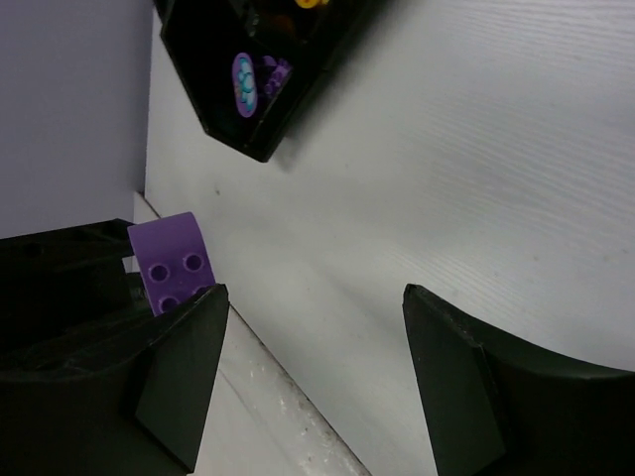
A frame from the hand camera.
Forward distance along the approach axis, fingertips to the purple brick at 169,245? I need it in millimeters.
32
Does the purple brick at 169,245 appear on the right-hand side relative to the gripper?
no
